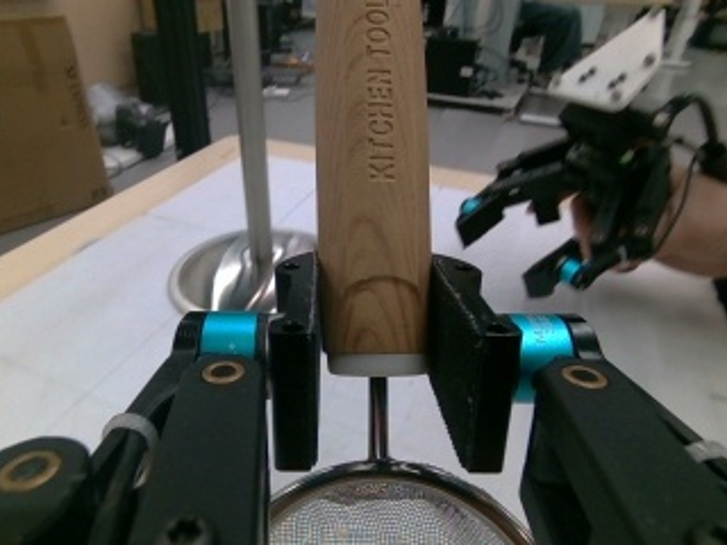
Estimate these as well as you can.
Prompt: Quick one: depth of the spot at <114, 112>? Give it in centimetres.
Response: Approximately 216 cm.

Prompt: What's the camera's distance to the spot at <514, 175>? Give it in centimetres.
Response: Its depth is about 37 cm.

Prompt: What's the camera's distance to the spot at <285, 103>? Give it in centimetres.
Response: Looks like 307 cm.

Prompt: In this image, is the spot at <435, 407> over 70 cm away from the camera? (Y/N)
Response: N

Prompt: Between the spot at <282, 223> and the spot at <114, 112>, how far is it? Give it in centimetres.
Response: Somewhere around 211 cm.

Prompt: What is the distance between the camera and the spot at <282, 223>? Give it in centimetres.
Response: 47 cm, roughly.

